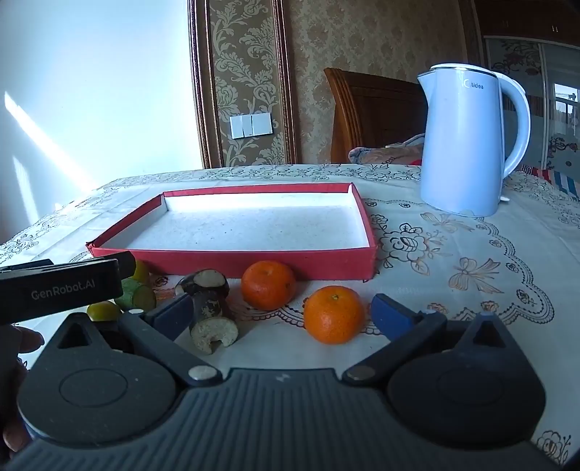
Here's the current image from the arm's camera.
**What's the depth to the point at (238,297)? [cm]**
About 23.0 centimeters

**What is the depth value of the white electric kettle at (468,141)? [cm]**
About 31.1 centimeters

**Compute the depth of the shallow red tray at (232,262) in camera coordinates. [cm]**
About 24.0 centimeters

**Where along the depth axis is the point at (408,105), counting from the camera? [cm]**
About 139.9 centimeters

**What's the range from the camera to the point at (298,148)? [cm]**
About 120.7 centimeters

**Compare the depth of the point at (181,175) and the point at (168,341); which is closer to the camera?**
The point at (168,341)

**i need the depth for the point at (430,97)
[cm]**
About 34.6 centimeters

